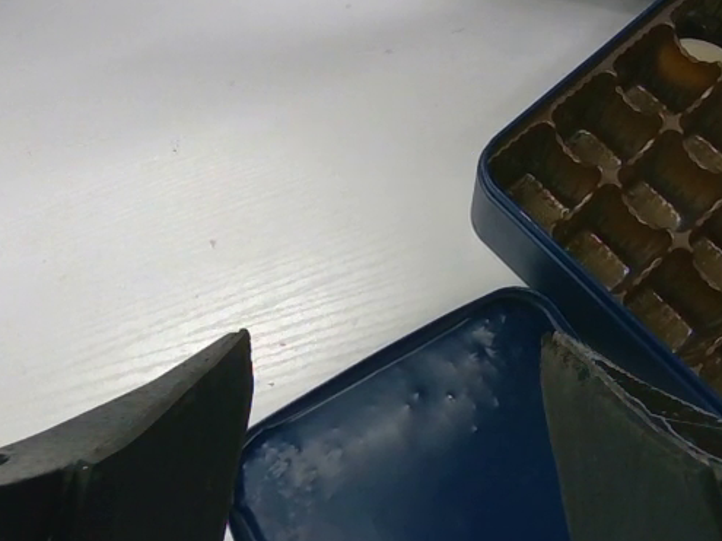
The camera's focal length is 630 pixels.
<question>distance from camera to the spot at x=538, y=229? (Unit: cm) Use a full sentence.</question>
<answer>Looking through the camera, the spot at x=538, y=229 is about 27.2 cm away.</answer>
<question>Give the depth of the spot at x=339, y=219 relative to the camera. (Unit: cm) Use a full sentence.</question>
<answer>The spot at x=339, y=219 appears at a camera distance of 34.6 cm.</answer>
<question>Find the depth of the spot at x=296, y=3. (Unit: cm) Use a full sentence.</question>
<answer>The camera sees the spot at x=296, y=3 at a depth of 39.7 cm.</answer>
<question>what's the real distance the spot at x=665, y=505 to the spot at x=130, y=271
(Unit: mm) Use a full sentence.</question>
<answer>The spot at x=665, y=505 and the spot at x=130, y=271 sit about 319 mm from each other.</answer>
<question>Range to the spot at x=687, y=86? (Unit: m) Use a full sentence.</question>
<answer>The camera is separated from the spot at x=687, y=86 by 0.309 m.</answer>
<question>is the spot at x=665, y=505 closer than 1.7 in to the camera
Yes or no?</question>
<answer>No</answer>
